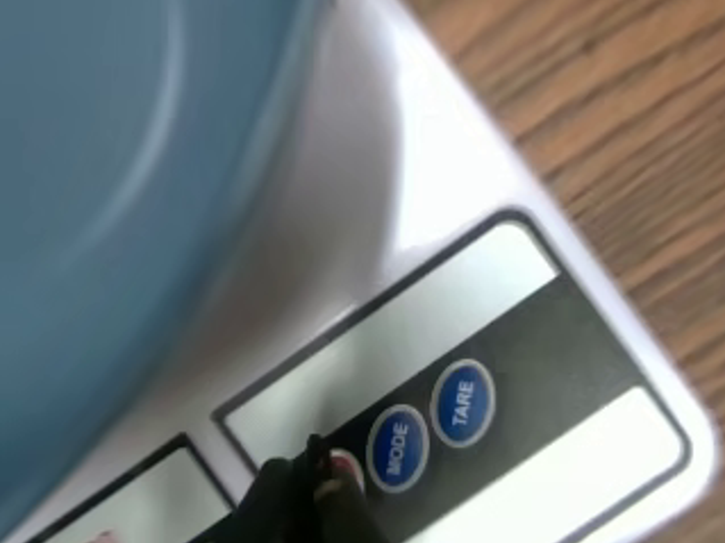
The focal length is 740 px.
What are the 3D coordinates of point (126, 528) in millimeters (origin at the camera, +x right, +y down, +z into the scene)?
(-44, 48, 138)

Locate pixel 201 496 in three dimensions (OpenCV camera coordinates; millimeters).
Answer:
(-30, 42, 137)

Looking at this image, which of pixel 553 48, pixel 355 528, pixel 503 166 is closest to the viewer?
pixel 355 528

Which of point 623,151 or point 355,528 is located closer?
point 355,528

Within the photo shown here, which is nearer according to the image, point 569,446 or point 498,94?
point 569,446

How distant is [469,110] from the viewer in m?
0.135

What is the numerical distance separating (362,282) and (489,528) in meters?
0.049

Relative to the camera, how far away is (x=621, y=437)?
0.440ft

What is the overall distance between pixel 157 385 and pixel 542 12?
0.109 meters

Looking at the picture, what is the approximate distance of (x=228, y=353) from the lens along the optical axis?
136 mm

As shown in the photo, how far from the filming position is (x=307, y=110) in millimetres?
136

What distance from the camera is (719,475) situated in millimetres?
147

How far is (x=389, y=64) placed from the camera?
0.136 metres

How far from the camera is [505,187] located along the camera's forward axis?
133mm

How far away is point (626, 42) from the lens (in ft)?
0.504

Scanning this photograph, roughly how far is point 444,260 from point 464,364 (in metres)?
0.019

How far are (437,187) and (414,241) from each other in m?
0.011

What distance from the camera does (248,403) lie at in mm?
136

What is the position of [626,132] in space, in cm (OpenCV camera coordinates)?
(5.3, -2.8, 15.3)

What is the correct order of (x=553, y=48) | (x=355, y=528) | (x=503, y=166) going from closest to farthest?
1. (x=355, y=528)
2. (x=503, y=166)
3. (x=553, y=48)

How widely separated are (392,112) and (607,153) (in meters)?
0.048

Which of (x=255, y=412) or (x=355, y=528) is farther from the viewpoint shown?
(x=255, y=412)

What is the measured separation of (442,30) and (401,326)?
6.6 centimetres
